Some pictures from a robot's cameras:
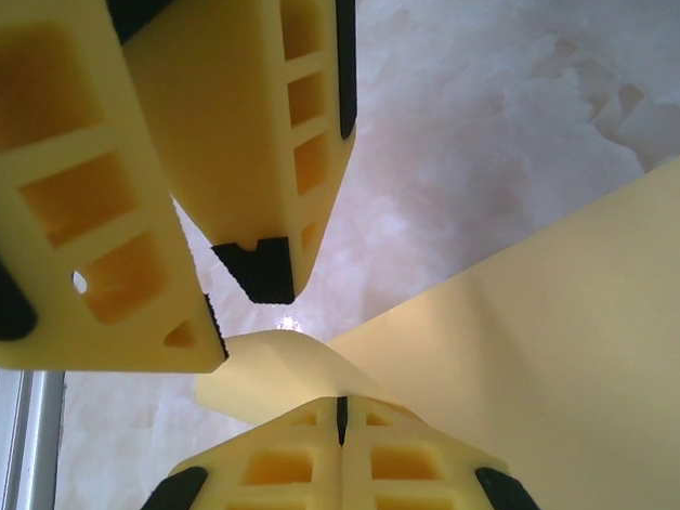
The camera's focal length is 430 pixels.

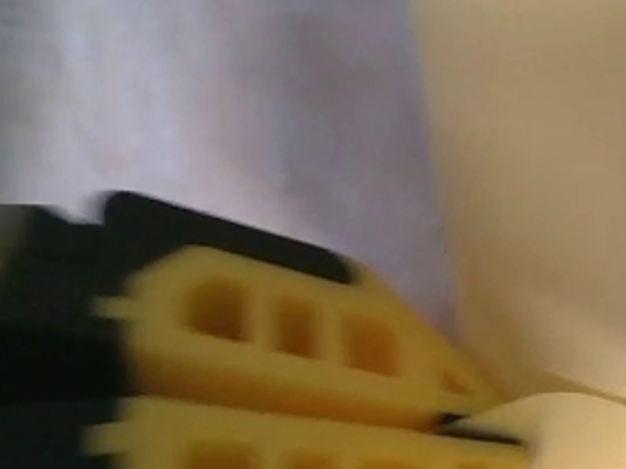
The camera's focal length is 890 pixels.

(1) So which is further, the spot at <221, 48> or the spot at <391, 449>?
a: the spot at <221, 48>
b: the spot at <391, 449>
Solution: a: the spot at <221, 48>
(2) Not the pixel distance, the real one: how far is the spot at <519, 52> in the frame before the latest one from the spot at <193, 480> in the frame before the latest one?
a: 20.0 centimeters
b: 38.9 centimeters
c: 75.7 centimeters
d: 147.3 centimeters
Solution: a: 20.0 centimeters
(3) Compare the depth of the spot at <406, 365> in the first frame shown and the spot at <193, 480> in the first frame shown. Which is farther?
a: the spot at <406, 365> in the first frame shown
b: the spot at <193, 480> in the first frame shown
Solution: a: the spot at <406, 365> in the first frame shown
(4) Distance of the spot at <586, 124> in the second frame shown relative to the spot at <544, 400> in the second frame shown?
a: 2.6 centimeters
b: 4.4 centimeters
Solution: b: 4.4 centimeters
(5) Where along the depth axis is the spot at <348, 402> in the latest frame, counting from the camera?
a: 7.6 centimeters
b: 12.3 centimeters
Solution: b: 12.3 centimeters
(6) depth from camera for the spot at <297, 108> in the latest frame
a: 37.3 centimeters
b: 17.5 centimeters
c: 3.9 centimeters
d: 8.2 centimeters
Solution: b: 17.5 centimeters
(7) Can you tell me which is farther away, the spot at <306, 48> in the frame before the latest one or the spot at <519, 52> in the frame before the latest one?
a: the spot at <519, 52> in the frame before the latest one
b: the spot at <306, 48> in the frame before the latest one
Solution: a: the spot at <519, 52> in the frame before the latest one
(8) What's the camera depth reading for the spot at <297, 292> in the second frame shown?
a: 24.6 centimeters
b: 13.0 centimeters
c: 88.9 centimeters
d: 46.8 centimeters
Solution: b: 13.0 centimeters
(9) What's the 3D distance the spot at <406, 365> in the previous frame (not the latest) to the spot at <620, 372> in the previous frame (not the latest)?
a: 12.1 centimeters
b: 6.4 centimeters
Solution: b: 6.4 centimeters
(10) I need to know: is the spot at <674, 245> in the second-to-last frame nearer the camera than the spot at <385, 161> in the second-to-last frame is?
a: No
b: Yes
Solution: b: Yes
